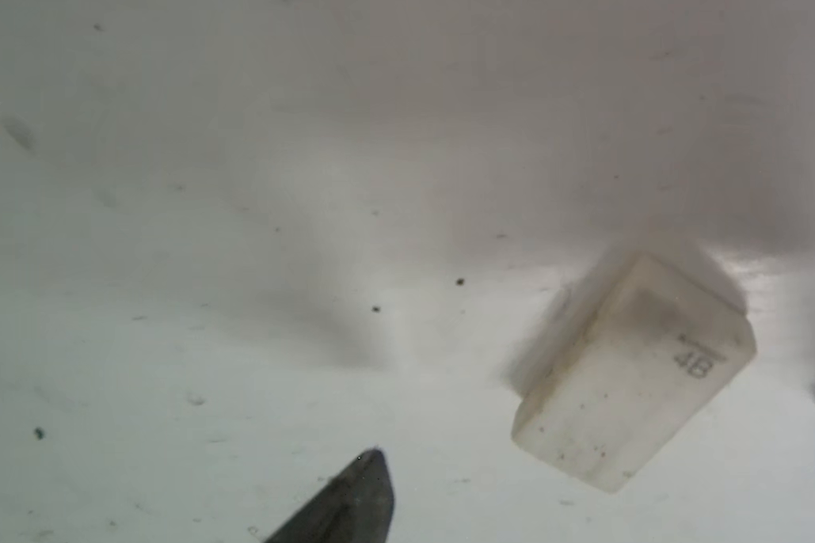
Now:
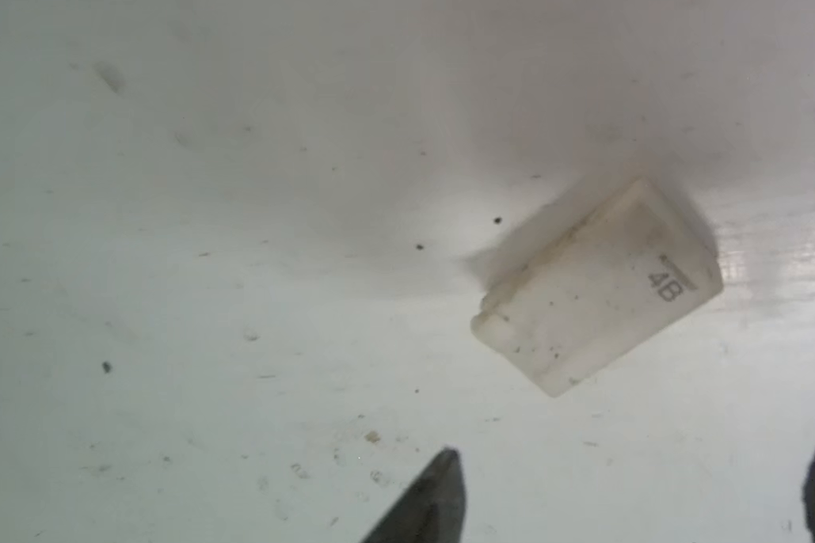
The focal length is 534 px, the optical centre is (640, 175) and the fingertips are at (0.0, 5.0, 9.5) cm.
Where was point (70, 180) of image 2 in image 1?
out of view
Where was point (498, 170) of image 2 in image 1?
[473, 241]
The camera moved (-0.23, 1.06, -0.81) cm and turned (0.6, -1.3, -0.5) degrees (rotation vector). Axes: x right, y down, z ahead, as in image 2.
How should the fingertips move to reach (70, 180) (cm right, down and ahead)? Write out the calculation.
Same point in image 1: out of view, so can't triangulate
Depth by eye ~ 10.8 cm
Right of the camera = (x - centre x) * depth / focal length = (70 - 640) * 10.8 / 534 = -11.5 cm
Down from the camera = (y - centre y) * depth / focal length = (180 - 175) * 10.8 / 534 = 0.1 cm
Offset = (right, down, depth) - fingertips = (-11.5, 0.1, 10.8) - (0.0, 5.0, 9.5) = (-11.5, -4.9, 1.3) cm
Between the fingers? no
